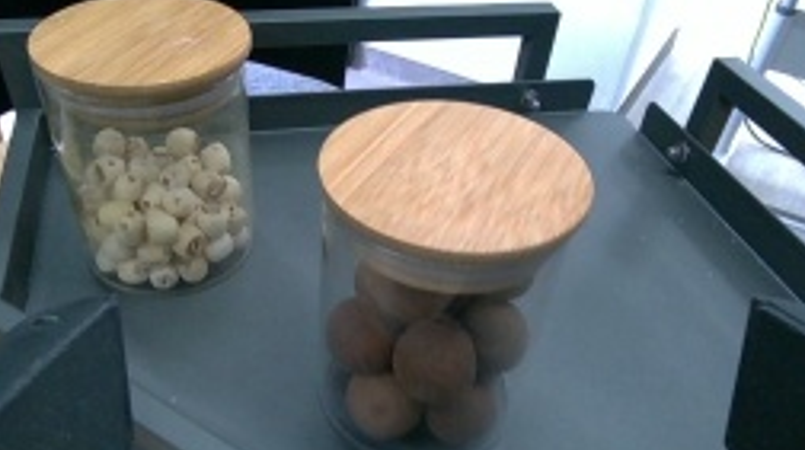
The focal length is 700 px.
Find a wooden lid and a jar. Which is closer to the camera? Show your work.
Wooden lid: pixel (145, 43), depth ≈ 19.9 cm
Jar: pixel (458, 186), depth ≈ 15.5 cm
Compare the depths: 15.5 < 19.9
Closer: jar
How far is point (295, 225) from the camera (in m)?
0.272
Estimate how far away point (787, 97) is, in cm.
26.3
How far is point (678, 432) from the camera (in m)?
0.210
